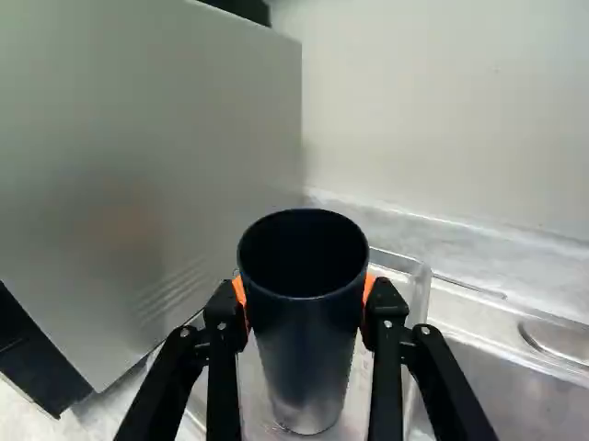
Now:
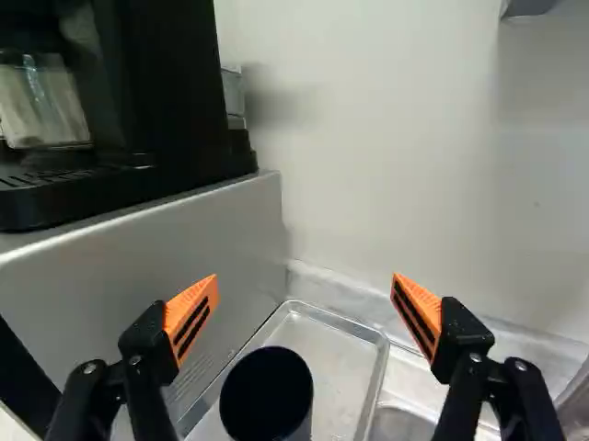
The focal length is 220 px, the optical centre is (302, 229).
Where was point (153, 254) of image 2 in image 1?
[120, 52]
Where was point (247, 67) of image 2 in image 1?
out of view
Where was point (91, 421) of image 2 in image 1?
on the gripper
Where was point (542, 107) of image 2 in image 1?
out of view
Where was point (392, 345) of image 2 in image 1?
[432, 274]
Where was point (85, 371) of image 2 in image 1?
on the gripper
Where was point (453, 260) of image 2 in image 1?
[524, 159]
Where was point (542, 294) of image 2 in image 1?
out of view
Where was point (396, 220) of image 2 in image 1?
[451, 110]
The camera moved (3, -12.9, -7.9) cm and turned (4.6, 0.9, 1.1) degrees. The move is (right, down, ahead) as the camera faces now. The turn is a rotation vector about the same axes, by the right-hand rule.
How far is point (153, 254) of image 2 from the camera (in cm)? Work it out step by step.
In image 1: (120, 52)
Lens distortion: too large to triangulate
Estimated depth ≈ 22.6 cm
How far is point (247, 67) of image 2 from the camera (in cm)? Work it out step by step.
In image 1: out of view, so can't triangulate
Estimated depth ≈ 42.4 cm
